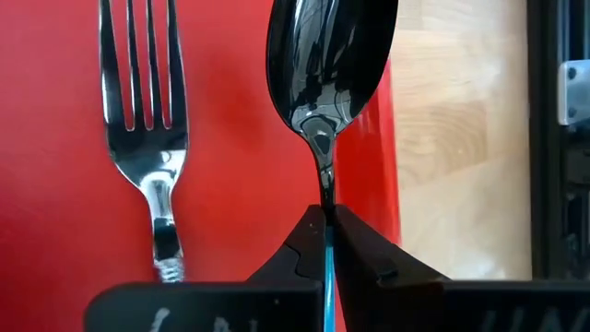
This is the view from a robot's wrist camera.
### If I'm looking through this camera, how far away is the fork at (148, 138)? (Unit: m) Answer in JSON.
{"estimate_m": 0.101}

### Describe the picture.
A black gripper is at the handle of a shiny spoon, with a fork lying on a red surface to the left and a light wood surface to the right.

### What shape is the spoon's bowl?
Oval

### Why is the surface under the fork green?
It isn't green; it's red.

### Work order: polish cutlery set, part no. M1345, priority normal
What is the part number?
M1345

